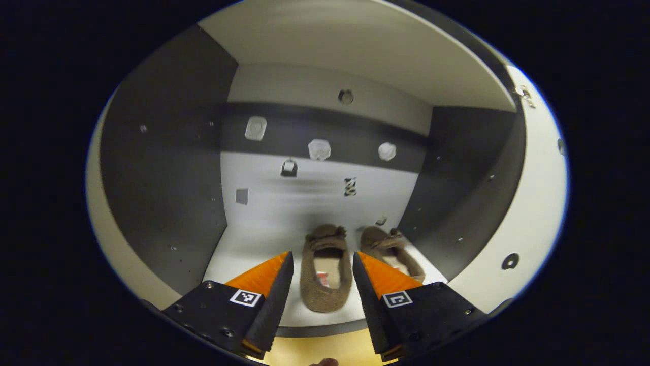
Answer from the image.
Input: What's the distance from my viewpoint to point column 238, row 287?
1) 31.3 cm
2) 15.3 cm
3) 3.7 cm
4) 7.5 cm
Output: 4
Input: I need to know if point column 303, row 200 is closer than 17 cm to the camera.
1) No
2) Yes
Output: 1
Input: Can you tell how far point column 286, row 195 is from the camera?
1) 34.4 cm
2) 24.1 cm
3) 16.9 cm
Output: 1
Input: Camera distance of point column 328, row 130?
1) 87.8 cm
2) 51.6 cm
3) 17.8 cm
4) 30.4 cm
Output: 4
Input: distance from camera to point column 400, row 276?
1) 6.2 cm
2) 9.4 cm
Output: 2
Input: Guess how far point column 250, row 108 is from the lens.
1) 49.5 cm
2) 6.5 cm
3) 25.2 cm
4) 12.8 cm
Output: 3
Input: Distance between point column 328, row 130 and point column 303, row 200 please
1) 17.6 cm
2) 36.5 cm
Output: 1
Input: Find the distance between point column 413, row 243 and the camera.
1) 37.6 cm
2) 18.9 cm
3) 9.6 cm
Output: 1
